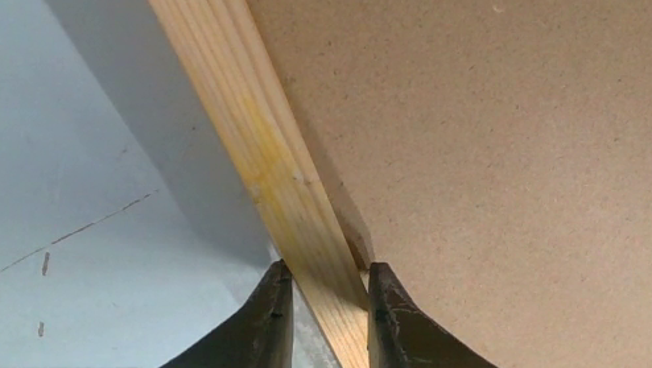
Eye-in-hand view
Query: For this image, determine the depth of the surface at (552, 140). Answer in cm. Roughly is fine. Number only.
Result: 16
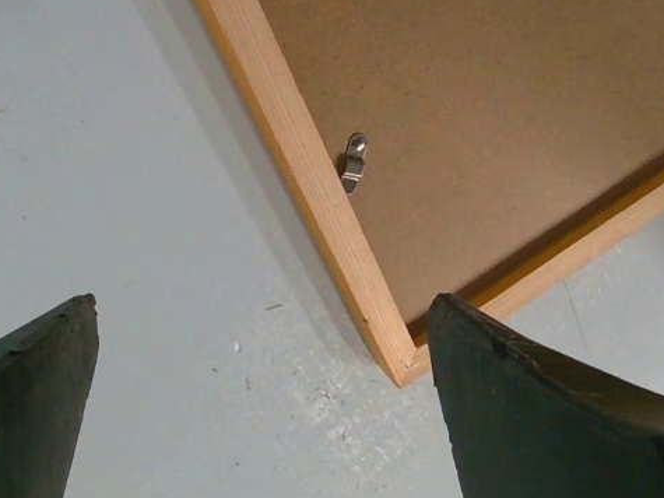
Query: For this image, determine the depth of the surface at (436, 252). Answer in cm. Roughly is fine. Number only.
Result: 26
